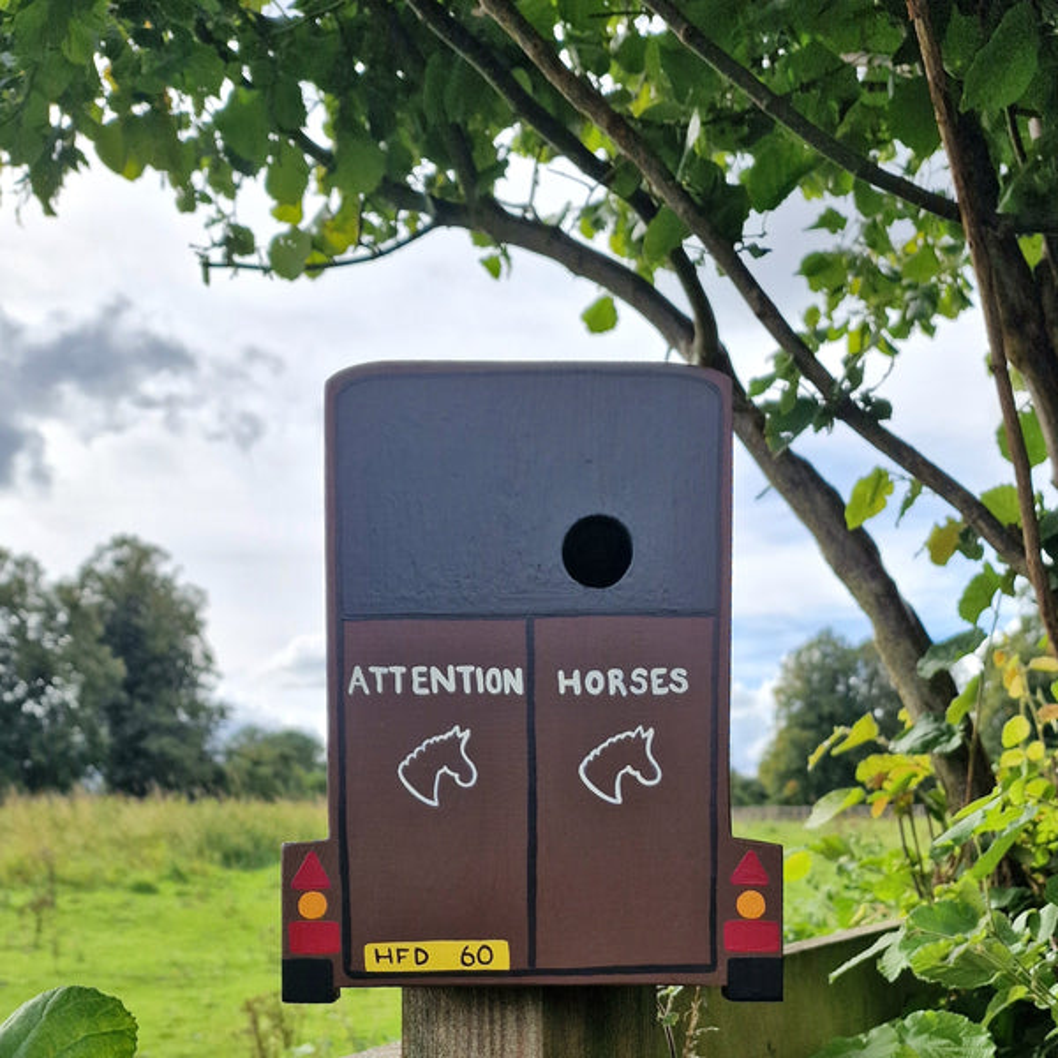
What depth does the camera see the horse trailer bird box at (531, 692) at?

approx. 32.3 inches

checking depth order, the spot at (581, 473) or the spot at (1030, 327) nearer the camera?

the spot at (581, 473)

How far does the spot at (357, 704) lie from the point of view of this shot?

approx. 32.4 inches

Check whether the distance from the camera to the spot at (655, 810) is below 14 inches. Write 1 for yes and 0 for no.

0

